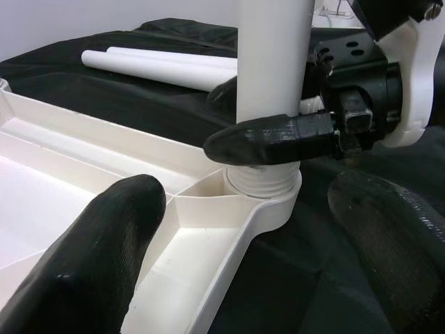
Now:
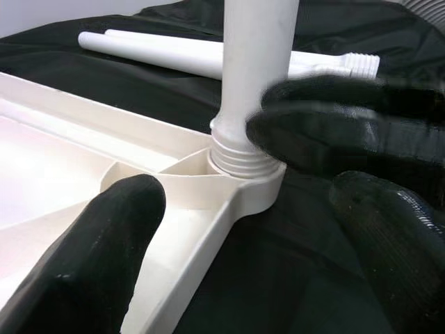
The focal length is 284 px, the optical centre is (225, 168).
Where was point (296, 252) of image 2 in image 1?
[304, 260]
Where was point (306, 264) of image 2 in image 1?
[314, 272]
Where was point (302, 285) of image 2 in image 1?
[311, 293]
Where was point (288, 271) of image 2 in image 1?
[297, 279]
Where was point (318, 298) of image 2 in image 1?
[328, 304]
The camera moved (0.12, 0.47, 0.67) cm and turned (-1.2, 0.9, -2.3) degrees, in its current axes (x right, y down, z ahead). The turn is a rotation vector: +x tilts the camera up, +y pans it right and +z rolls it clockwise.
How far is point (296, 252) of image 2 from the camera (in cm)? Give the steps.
In image 1: (304, 260)
Lens distortion: small
With the camera's turn undone = (304, 260) rotated by (1.2, -0.9, 2.3) degrees = (295, 256)
Parallax in y = 256 - 252 = 4 px, too small to triangulate
Depth by eye ≈ 18.3 cm
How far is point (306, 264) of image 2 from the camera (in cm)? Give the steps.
In image 1: (314, 272)
Lens distortion: small
With the camera's turn undone = (314, 272) rotated by (1.2, -0.9, 2.3) degrees = (304, 268)
Parallax in y = 268 - 264 = 4 px, too small to triangulate
Depth by eye ≈ 17.7 cm
